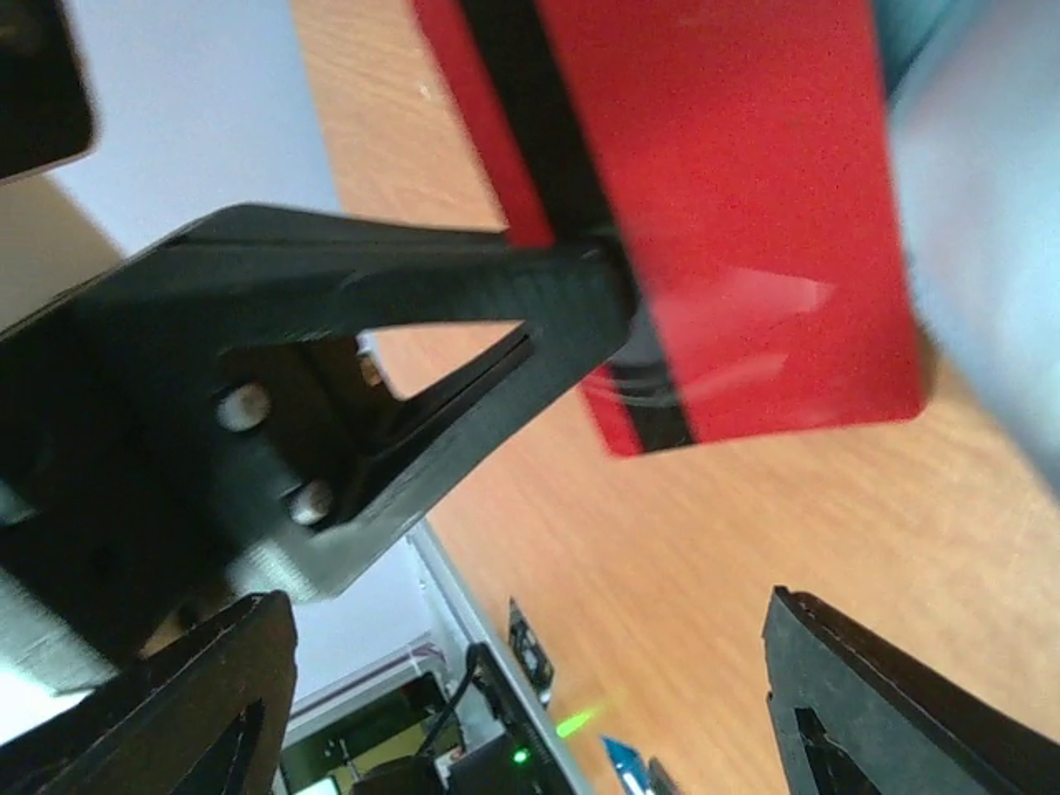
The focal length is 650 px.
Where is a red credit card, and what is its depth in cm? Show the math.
Location: (708, 136)
Endpoints: (510, 229), (888, 179)
Span in the image = √((888 - 510)² + (229 - 179)²) = 381 px
Physical span ≈ 5.3 cm
Distance from the camera = focal length × physical span / span in the image = 650 × 5.3 / 381 = 9.0 cm
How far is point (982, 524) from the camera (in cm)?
10.2
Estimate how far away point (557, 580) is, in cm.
31.4
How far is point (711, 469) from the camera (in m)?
0.163
